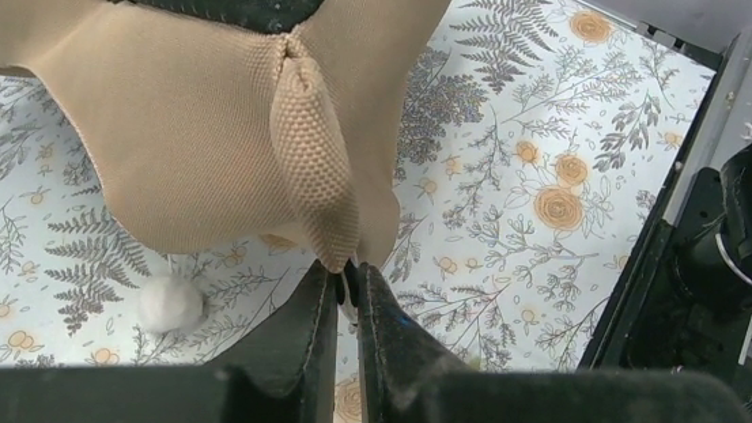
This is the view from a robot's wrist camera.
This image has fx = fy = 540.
Say the white pompom is blown rightward. Does it drift toward the edge or the middle of the image? -> The middle
If the robot shifts sideways to the camera's right, does it go toward or away from the white pompom? -> Away from
